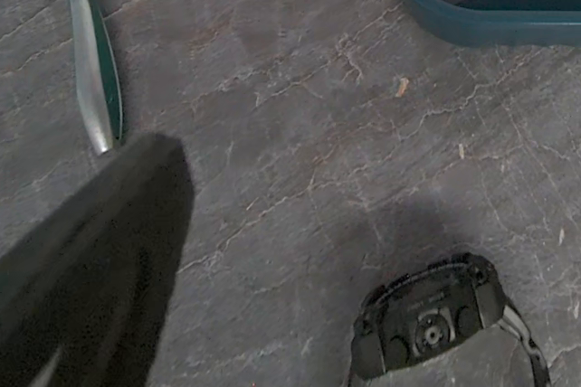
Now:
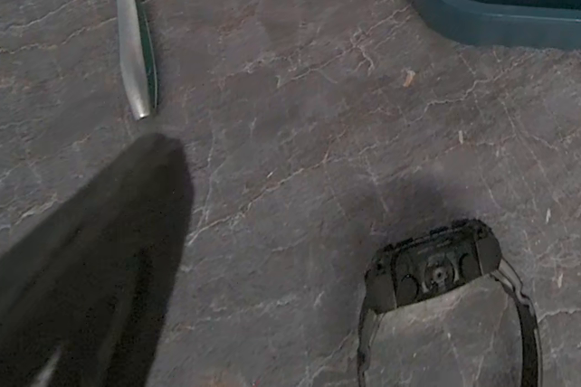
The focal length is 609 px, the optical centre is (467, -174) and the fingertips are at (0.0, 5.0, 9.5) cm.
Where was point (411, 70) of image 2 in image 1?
[404, 77]
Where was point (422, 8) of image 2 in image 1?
[413, 8]
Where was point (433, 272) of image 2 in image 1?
[425, 331]
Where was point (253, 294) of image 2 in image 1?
[234, 344]
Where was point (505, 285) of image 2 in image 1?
[512, 332]
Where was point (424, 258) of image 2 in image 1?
[415, 315]
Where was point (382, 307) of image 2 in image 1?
[370, 372]
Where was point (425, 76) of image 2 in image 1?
[420, 83]
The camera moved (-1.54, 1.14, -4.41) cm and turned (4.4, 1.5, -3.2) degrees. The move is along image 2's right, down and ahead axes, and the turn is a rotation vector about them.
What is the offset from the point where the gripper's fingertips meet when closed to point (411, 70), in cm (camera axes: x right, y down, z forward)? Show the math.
In image 1: (404, 77)
Lens distortion: small
Without the rotation = (404, 77) rotated by (-4.4, -1.5, 3.2) degrees = (369, 130)
Shift in y = 130 - 70 = 60 px
Pixels from centre = 130 - (-174) = 304 px
Depth = (focal length * move down - pixels from centre * move ahead) / shift = (609 * 1.14 - 304 * (-4.41)) / 60 = (694.26 - (-1340.64)) / 60 = 2034.9 / 60 = 33.9 cm
Right of the camera ≈ -3.1 cm
Down from the camera ≈ 12.7 cm
Offset = (right, down, depth) - fingertips = (-3.1, 12.7, 33.9) - (0.0, 5.0, 9.5) = (-3.1, 7.7, 24.4) cm
Between the fingers? no
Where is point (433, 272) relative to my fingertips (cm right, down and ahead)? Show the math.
In image 1: (425, 331)
Lens distortion: small
Without the rotation = (425, 331) rotated by (-4.4, -1.5, 3.2) degrees = (374, 413)
Shift in y = 413 - 272 = 141 px
Pixels from centre = 413 - (-174) = 587 px
Depth = (focal length * move down - pixels from centre * move ahead) / shift = (609 * 1.14 - 587 * (-4.41)) / 141 = (694.26 - (-2588.67)) / 141 = 3282.93 / 141 = 23.3 cm
Right of the camera ≈ -1.3 cm
Down from the camera ≈ 16.1 cm
Offset = (right, down, depth) - fingertips = (-1.3, 16.1, 23.3) - (0.0, 5.0, 9.5) = (-1.3, 11.1, 13.8) cm
Between the fingers? no
